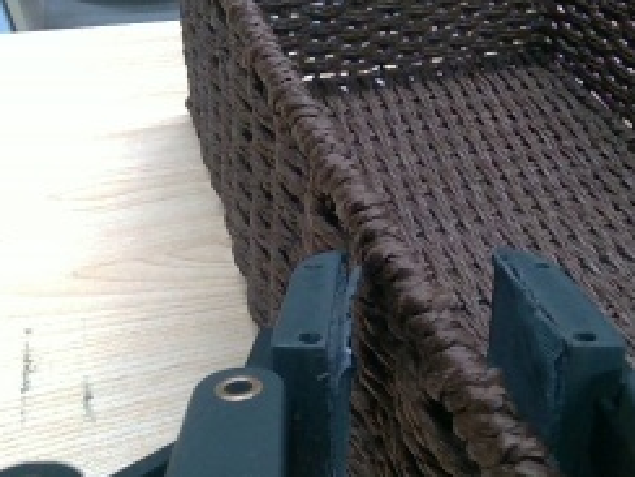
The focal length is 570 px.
Prompt: How far away from the viewer does the spot at pixel (24, 202) sit?
Response: 28.4 centimetres.

Prompt: What distance is the spot at pixel (605, 274) from the camera at?
Response: 24.0 centimetres.

Prompt: Compute the depth difference, the spot at pixel (79, 165) minus the spot at pixel (430, 368).
Response: 22.9 centimetres.

Prompt: What distance separates the spot at pixel (618, 183) from the camera?
Response: 28.3 centimetres.

Prompt: Let me know the depth of the spot at pixel (113, 426).
Response: 20.1 centimetres.

